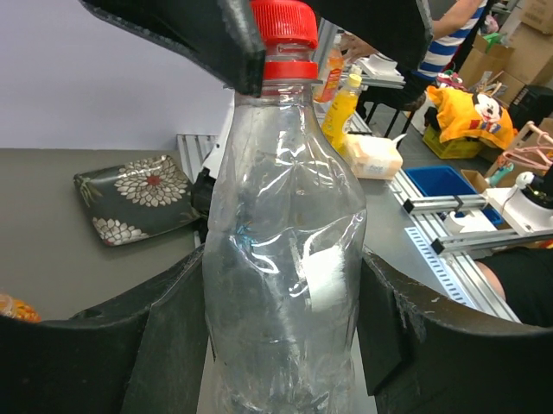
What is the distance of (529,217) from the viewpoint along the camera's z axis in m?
0.832

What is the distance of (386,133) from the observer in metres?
2.096

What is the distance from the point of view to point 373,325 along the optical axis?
10.5 cm

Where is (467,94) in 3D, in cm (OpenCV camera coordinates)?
(141.1, -85.5, 252.4)

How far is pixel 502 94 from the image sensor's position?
11.087ft

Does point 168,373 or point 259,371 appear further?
point 259,371

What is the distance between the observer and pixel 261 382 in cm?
11.0

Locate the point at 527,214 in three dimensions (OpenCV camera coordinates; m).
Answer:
(0.614, 0.017, 0.831)

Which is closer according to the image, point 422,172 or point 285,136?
point 285,136

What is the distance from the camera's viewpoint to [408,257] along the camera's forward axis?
71.3cm

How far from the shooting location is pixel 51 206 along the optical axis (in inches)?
23.09

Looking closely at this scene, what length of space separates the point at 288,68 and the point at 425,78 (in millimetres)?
1528

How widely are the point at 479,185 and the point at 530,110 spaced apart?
1.474 meters

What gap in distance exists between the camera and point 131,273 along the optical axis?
0.537 meters

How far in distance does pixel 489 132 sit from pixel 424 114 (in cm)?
50.7

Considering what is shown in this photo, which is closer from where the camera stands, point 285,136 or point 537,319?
point 285,136

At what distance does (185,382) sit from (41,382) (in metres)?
0.060

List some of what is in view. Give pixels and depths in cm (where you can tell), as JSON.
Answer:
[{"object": "floral pouch", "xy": [138, 194], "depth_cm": 64.5}, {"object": "clear plastic bottle", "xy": [285, 259]}]
